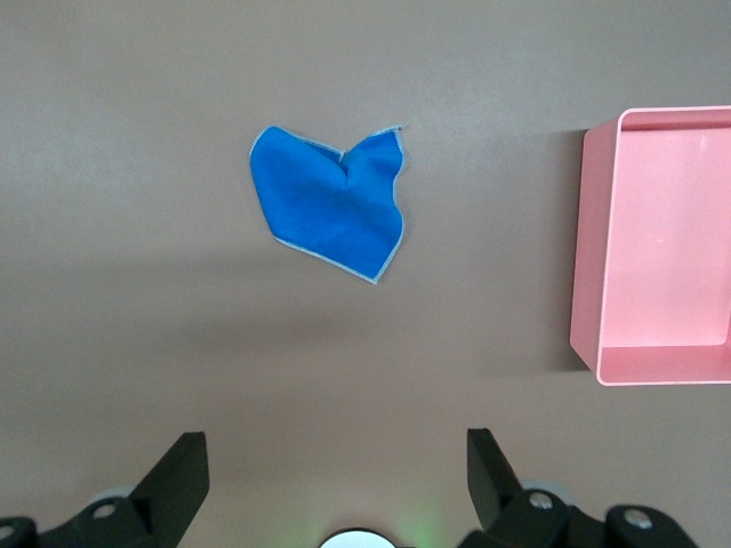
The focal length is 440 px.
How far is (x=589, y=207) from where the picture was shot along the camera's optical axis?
55.2 cm

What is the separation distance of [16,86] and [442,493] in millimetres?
833

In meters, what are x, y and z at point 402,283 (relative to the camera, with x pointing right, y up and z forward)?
(0.048, -0.011, 0.619)

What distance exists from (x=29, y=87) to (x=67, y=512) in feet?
2.129

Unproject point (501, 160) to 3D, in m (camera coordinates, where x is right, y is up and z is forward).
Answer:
(0.176, 0.152, 0.580)

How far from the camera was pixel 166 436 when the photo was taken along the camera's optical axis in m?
0.680

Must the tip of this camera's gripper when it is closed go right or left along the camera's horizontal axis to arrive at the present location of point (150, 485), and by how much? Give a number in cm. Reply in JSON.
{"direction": "left", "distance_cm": 4.6}

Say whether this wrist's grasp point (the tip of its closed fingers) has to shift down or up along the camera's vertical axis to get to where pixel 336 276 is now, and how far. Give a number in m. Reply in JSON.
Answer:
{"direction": "up", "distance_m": 0.058}

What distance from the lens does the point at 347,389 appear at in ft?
2.148

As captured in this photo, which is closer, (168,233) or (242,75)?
(242,75)

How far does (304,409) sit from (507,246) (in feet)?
1.244

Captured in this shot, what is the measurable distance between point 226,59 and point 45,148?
0.277 m

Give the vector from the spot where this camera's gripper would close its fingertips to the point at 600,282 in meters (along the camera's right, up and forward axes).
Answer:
(0.285, 0.052, 0.354)

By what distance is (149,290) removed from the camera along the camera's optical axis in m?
0.630

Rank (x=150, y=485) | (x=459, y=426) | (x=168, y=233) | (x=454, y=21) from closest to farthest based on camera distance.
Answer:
(x=150, y=485), (x=454, y=21), (x=168, y=233), (x=459, y=426)

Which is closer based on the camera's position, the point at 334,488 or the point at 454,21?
the point at 454,21

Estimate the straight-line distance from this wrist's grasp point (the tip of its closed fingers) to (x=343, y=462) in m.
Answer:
0.567

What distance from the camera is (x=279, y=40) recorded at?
21.87 inches

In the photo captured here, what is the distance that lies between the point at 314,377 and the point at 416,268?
0.219 m

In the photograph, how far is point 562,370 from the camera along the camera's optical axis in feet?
2.097

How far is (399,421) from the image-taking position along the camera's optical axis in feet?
2.178

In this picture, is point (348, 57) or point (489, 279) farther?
point (489, 279)

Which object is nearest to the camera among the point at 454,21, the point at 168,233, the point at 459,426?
the point at 454,21

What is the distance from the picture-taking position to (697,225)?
589mm

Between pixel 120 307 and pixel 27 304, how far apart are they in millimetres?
137

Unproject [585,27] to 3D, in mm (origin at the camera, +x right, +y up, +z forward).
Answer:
(270, 308, 543)

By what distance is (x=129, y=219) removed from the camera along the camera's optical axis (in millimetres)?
609
